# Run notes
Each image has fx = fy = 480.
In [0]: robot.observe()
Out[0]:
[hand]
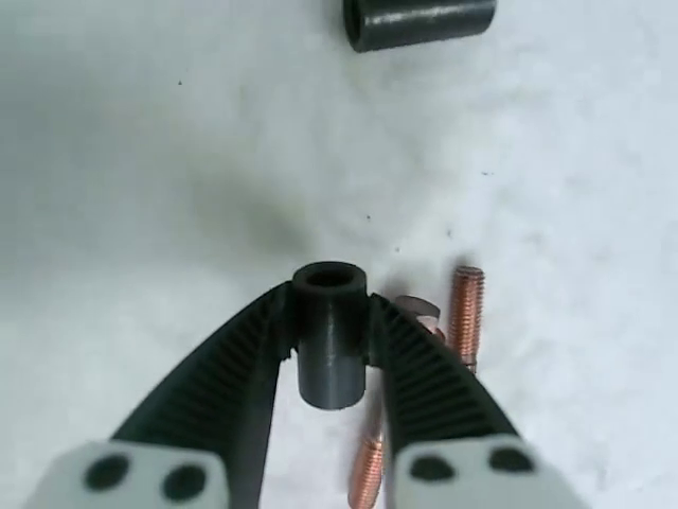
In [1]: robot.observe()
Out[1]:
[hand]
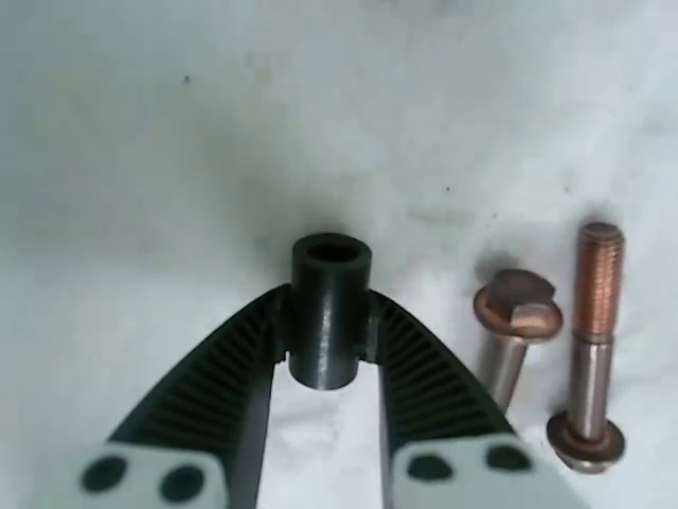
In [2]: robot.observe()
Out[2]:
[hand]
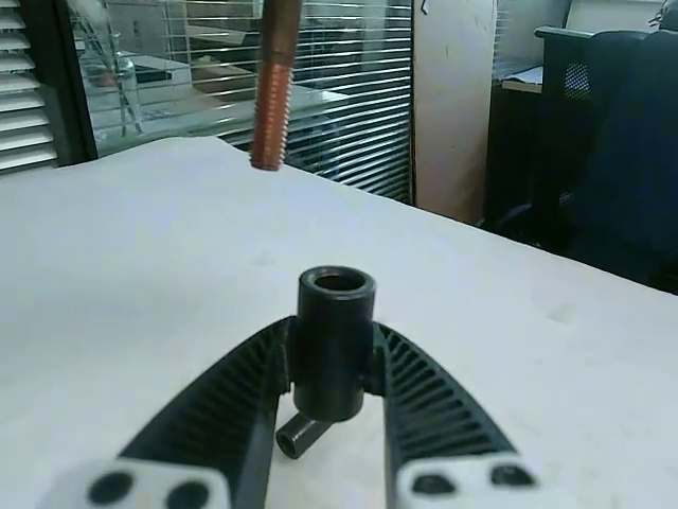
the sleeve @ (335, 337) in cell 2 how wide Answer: 2.3 cm
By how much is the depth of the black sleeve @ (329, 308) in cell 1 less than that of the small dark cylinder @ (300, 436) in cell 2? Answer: 14.1 cm
